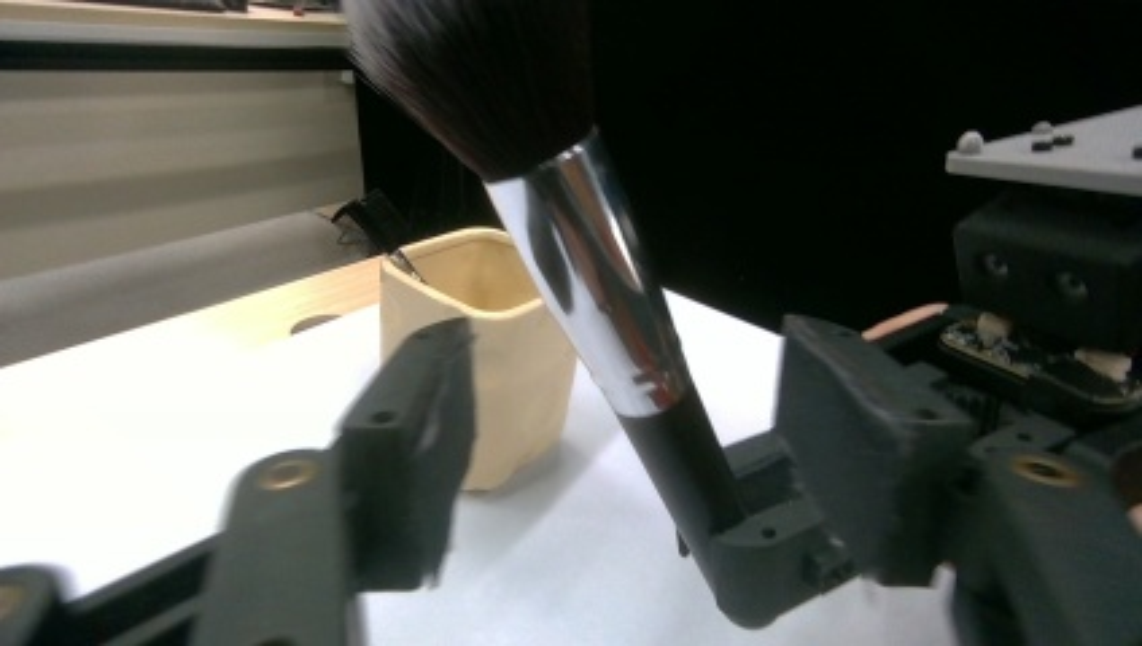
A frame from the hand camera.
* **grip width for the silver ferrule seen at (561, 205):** 2 centimetres
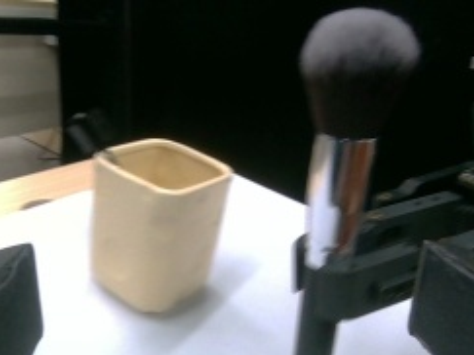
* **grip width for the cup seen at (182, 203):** 9 centimetres
